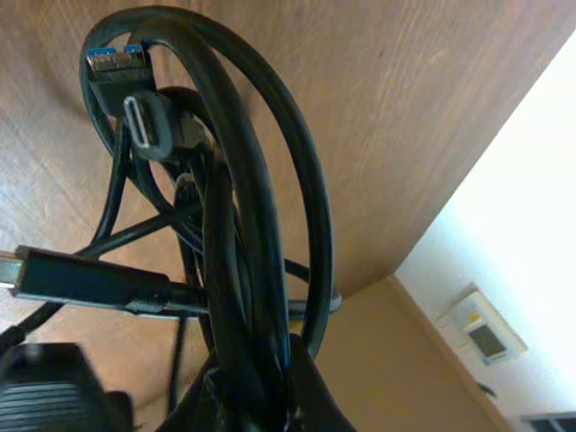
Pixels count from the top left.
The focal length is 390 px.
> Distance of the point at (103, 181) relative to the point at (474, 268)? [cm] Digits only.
66.5
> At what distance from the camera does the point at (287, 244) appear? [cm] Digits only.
47.4
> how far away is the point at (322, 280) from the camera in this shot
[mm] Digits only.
101
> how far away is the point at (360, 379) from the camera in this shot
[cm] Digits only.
84.7
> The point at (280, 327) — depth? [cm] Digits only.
7.7
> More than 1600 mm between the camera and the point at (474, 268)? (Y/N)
N.
